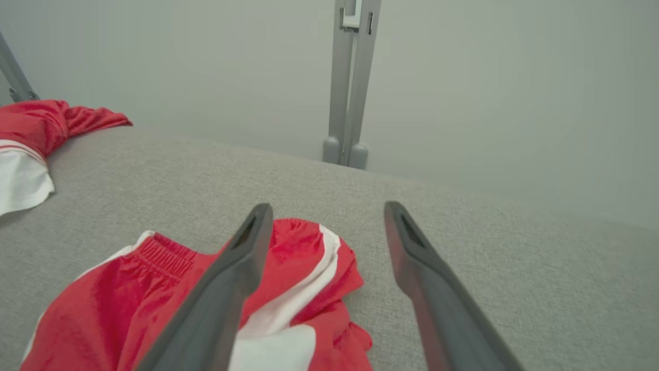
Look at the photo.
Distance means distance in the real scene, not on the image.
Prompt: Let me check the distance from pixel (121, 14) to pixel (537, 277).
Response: I'd say 89.4 cm.

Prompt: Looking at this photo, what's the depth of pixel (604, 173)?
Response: It's 56.0 cm away.

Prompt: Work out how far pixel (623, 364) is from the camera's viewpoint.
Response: 20.3 cm, roughly.

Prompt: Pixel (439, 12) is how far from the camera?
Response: It's roughly 47.1 cm from the lens.

